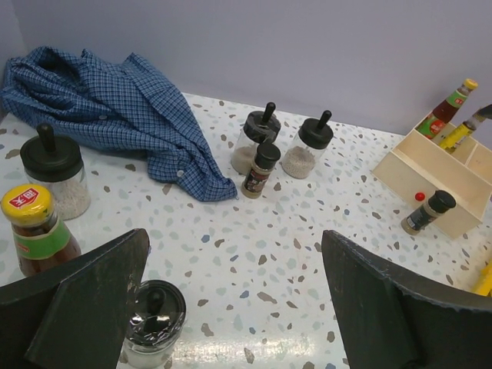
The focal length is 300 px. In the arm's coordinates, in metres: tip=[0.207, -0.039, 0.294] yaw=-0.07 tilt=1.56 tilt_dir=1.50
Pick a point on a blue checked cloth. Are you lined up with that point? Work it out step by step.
Blue checked cloth: at (111, 107)
Where the gripper would land, going straight down: (176, 358)
Error right in the picture ≈ -0.167 m
Error up in the picture ≈ 0.347 m
Picture right, in the arm's axes = (cos(yaw), sin(yaw)) = (cos(-0.07), sin(-0.07)) = (0.998, -0.070)
Picture up, in the arm's axes = (-sin(yaw), cos(yaw)) = (0.070, 0.998)
Move = error right × picture right + error up × picture up = -0.167 × (0.998, -0.070) + 0.347 × (0.070, 0.998) = (-0.142, 0.358) m
Target = tip + move = (0.207, -0.039) + (-0.142, 0.358) = (0.065, 0.319) m
Distance to move = √((-0.142)² + 0.358²) = 0.385 m
Lined up (within 0.02 m)? 0.385 ≥ 0.02, so no
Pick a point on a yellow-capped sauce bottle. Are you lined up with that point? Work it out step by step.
Yellow-capped sauce bottle: at (44, 242)
Where the gripper would land, going straight down: (176, 358)
Error right in the picture ≈ -0.134 m
Error up in the picture ≈ 0.053 m
Picture right, in the arm's axes = (cos(yaw), sin(yaw)) = (cos(-0.07), sin(-0.07)) = (0.998, -0.070)
Picture up, in the arm's axes = (-sin(yaw), cos(yaw)) = (0.070, 0.998)
Move = error right × picture right + error up × picture up = -0.134 × (0.998, -0.070) + 0.053 × (0.070, 0.998) = (-0.130, 0.062) m
Target = tip + move = (0.207, -0.039) + (-0.130, 0.062) = (0.077, 0.023) m
Distance to move = √((-0.130)² + 0.062²) = 0.144 m
Lined up (within 0.02 m)? 0.144 ≥ 0.02, so no
